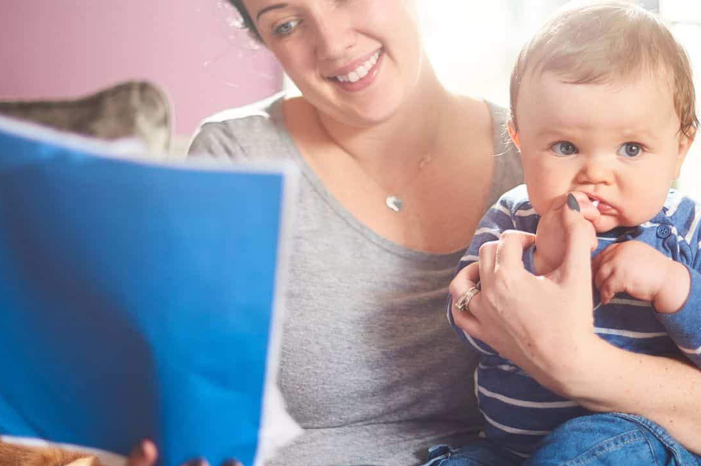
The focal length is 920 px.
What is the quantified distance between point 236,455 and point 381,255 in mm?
539

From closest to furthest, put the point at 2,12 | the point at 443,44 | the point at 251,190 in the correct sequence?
the point at 251,190, the point at 2,12, the point at 443,44

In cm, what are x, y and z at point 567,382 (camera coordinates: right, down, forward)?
(20, 13, 83)

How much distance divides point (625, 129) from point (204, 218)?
49 centimetres

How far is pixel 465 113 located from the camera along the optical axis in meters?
1.26

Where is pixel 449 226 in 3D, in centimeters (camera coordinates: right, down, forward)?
(12, -1, 116)

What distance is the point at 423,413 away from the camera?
1.10 m

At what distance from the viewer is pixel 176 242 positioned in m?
0.55

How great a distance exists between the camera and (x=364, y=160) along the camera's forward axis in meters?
1.20

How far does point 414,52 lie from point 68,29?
1513 mm

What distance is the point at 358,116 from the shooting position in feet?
3.67

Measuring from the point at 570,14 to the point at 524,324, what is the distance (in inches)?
12.5

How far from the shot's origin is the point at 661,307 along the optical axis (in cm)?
83

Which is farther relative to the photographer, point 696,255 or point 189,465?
point 696,255

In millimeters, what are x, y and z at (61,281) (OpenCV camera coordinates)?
(-185, 31, 583)

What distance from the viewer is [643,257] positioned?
83 centimetres

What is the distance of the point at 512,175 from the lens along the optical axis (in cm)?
119

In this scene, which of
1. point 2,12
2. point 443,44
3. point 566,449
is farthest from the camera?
point 443,44

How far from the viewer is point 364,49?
108 cm

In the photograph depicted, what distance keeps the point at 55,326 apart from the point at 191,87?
193 centimetres

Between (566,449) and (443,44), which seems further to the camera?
(443,44)

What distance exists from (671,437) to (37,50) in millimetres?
1967

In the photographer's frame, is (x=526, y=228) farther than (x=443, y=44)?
No
